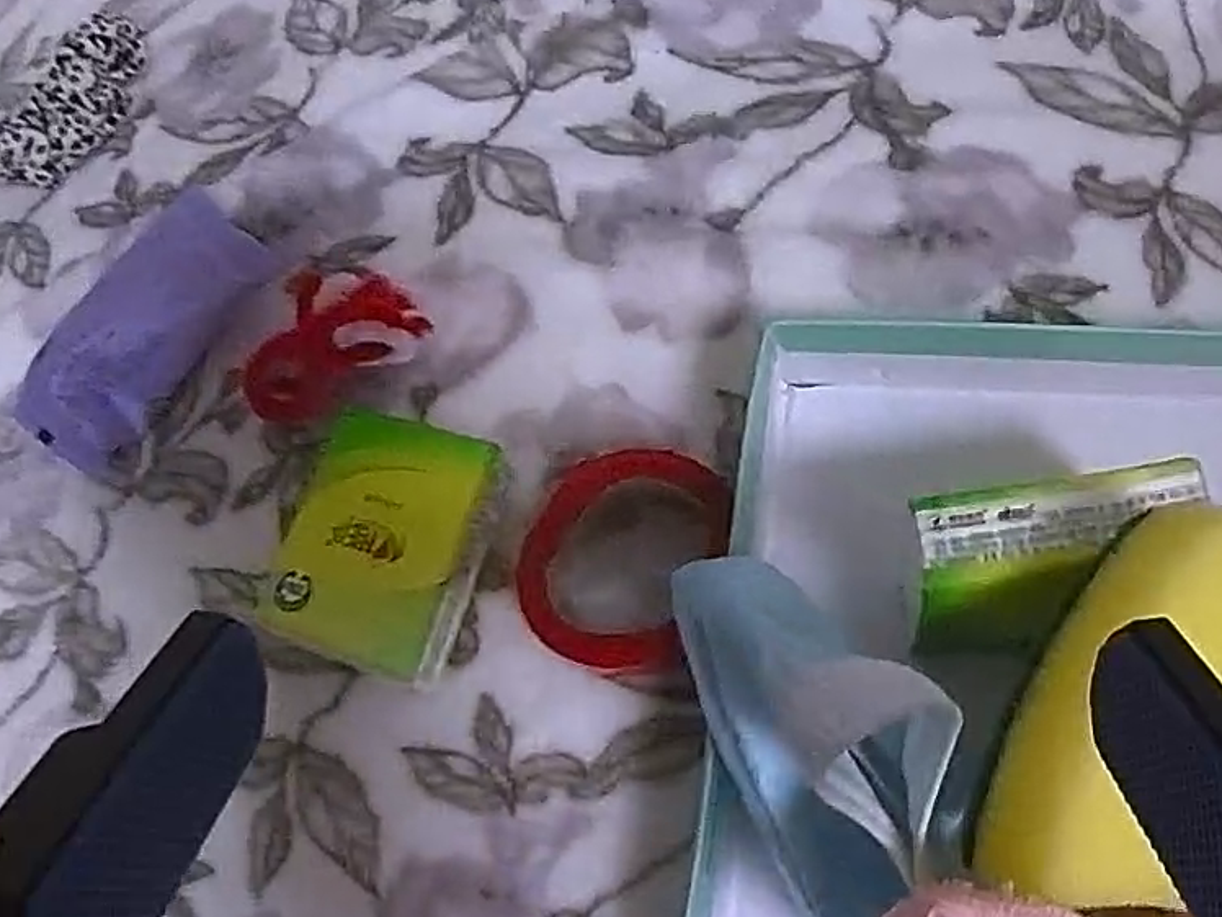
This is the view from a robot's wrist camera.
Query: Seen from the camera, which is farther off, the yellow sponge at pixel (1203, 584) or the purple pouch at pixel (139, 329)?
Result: My answer is the purple pouch.
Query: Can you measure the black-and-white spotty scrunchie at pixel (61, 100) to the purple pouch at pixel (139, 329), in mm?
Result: That's roughly 140 mm.
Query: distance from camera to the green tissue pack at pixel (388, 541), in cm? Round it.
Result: Around 24 cm.
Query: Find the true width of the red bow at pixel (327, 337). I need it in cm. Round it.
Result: I'd estimate 3 cm.
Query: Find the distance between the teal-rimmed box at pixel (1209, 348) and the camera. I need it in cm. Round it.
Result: Roughly 23 cm from the viewpoint.
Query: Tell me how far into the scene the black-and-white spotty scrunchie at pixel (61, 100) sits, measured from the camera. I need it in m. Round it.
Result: About 0.34 m from the camera.
